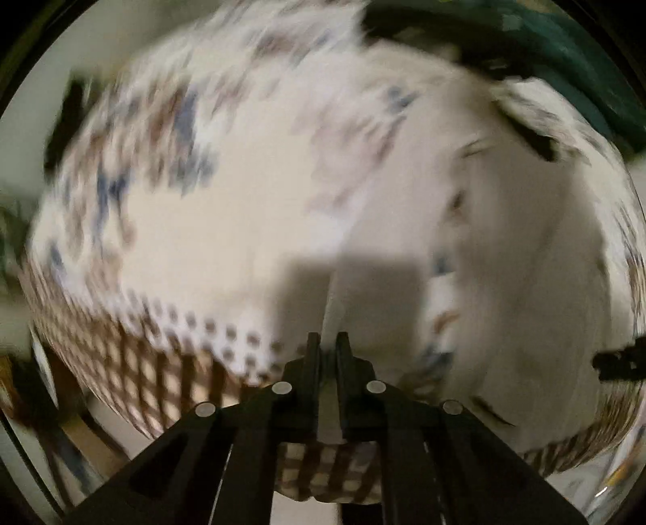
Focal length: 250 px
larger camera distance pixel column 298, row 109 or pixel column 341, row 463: pixel column 298, row 109
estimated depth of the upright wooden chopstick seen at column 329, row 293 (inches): not in frame
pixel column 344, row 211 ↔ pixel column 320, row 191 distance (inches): 1.1
